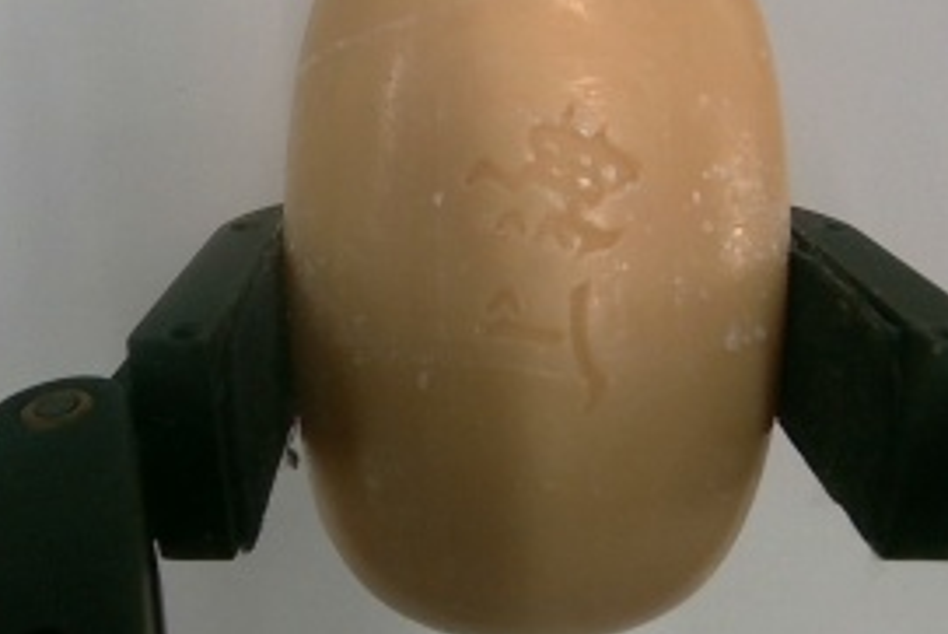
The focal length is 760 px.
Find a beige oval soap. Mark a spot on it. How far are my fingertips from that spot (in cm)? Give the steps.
Where the fingertips would meet: pixel (527, 264), depth ≈ 11.2 cm
Beige oval soap: pixel (536, 197), depth ≈ 7.4 cm
Forward = object depth − fingertip depth = 7.4 − 11.2 = -3.8 cm
Right of the fingertips ≈ -0.2 cm
Down from the fingertips ≈ -0.9 cm
Total distance = √(forward² + right² + down²) = √((-3.8)² + (-0.2)² + (-0.9)²) = 3.9 cm
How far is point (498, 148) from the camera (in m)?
0.074
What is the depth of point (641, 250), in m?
0.076
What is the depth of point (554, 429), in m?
0.076
